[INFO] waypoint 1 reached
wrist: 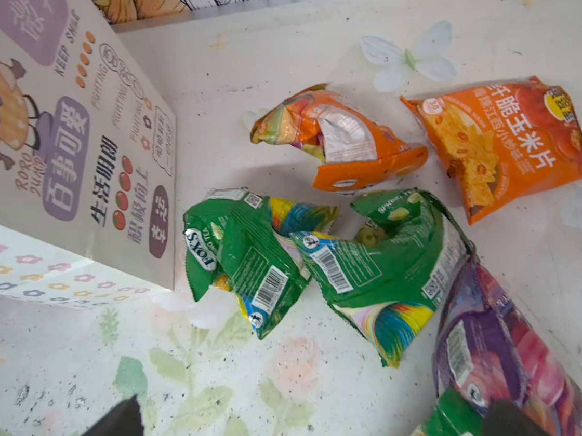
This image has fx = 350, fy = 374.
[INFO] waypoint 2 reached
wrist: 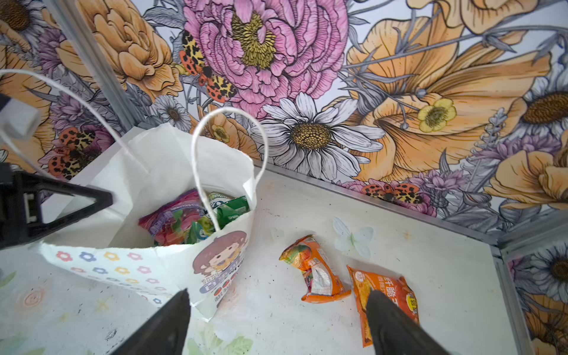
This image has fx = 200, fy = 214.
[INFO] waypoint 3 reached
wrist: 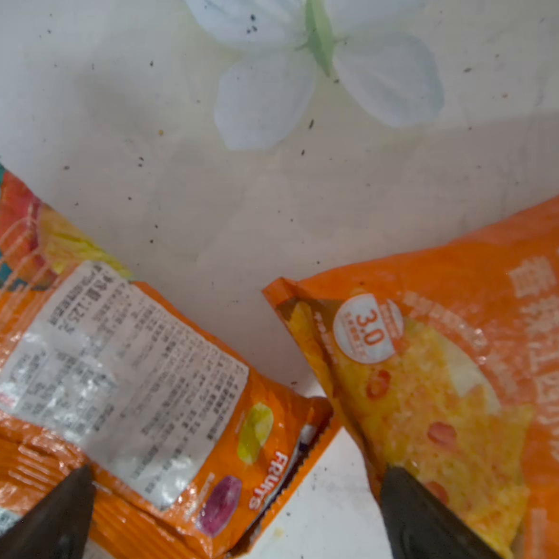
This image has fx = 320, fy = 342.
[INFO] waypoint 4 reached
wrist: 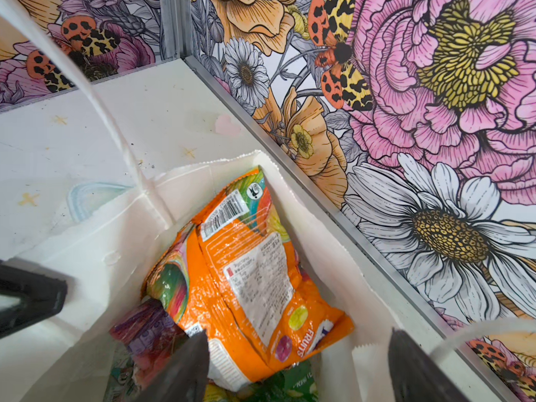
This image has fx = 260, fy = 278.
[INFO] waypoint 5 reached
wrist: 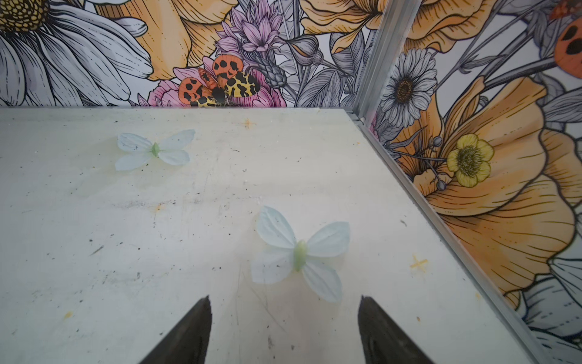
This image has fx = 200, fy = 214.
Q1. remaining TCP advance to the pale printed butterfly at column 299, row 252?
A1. ~9.6cm.

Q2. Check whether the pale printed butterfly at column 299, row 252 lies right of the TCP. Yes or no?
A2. Yes.

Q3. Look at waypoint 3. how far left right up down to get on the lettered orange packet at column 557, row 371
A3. Right 9.4cm / up 2.9cm.

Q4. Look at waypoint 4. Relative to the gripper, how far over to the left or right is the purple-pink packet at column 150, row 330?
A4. Left 10.6cm.

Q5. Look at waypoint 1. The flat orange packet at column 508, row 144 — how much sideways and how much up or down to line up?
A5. Right 17.3cm / up 0.6cm.

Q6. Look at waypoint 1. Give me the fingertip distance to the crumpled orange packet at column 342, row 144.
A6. ~21.6cm.

